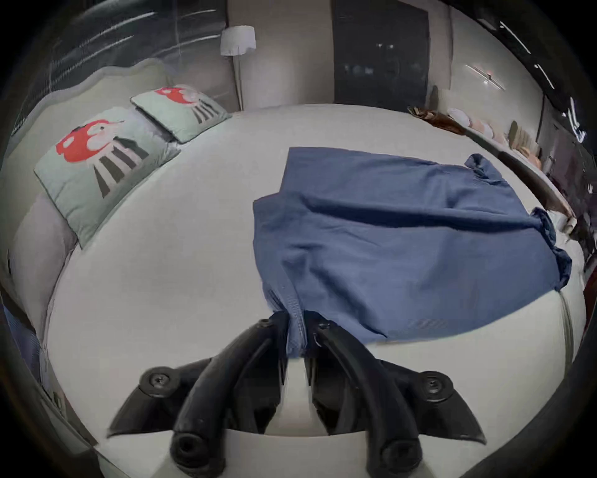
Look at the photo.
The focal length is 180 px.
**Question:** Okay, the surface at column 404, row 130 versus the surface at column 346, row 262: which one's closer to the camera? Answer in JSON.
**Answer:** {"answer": "surface at column 346, row 262"}

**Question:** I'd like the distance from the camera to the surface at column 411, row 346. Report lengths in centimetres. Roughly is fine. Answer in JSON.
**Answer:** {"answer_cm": 10}

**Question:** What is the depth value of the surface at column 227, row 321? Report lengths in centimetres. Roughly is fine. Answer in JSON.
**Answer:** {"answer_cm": 13}

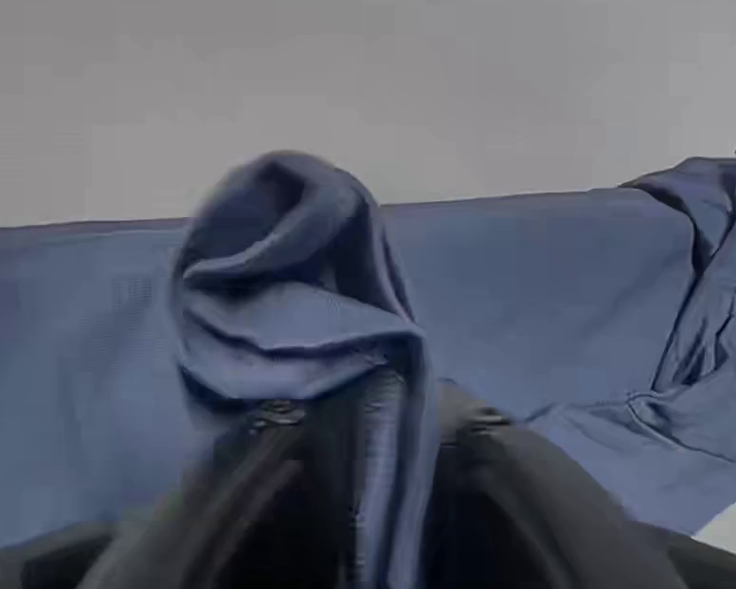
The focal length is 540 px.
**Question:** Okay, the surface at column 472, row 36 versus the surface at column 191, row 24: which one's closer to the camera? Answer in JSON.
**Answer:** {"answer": "surface at column 191, row 24"}

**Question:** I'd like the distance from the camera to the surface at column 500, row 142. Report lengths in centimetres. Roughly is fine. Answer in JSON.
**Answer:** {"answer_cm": 20}

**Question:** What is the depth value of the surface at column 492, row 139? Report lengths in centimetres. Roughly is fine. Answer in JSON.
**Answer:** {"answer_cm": 20}

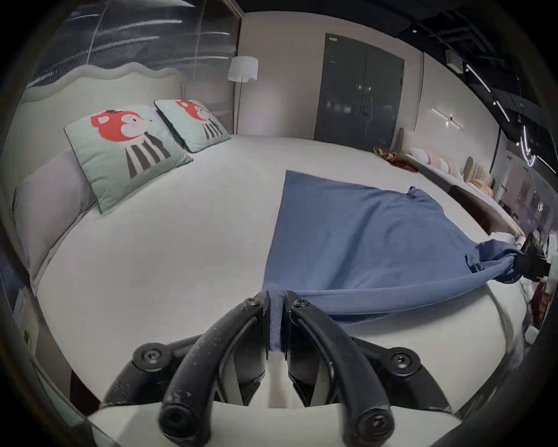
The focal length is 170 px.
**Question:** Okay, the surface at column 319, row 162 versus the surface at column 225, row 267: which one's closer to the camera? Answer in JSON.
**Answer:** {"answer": "surface at column 225, row 267"}

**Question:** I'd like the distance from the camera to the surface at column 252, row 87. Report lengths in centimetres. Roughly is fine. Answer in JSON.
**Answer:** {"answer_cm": 205}

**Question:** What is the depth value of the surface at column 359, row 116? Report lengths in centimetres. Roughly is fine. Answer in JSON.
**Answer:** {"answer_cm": 219}

